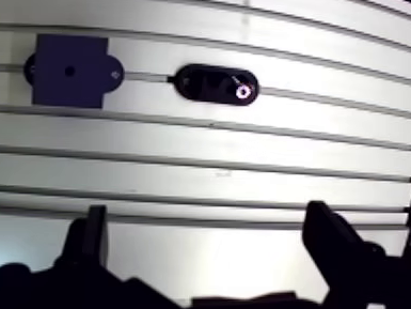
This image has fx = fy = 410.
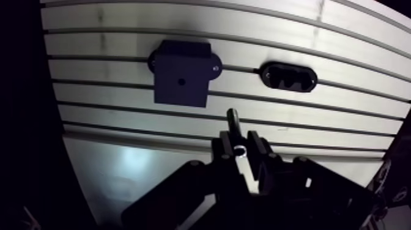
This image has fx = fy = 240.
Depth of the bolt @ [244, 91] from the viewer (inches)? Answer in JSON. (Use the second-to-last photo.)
{"result_in": 18.3}
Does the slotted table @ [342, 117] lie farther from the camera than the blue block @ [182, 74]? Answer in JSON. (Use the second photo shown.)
{"result": true}
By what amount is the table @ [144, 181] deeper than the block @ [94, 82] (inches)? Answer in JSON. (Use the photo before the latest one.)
{"result_in": 4.1}
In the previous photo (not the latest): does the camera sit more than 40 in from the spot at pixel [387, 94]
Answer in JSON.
{"result": false}
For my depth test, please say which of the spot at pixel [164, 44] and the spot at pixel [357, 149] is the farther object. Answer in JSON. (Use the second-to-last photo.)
{"result": "spot at pixel [357, 149]"}
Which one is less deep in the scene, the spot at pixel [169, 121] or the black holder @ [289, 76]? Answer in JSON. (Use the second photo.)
{"result": "black holder @ [289, 76]"}
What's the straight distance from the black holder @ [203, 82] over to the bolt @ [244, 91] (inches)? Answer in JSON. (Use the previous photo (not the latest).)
{"result_in": 2.2}
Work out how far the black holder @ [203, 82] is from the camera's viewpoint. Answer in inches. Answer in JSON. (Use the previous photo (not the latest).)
{"result_in": 19.2}
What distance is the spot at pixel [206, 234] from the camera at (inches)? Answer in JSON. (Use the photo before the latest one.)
{"result_in": 20.8}
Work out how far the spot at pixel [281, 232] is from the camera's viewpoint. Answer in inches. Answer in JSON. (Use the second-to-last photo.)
{"result_in": 21.8}
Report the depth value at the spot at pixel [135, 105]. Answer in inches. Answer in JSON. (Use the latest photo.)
{"result_in": 16.5}
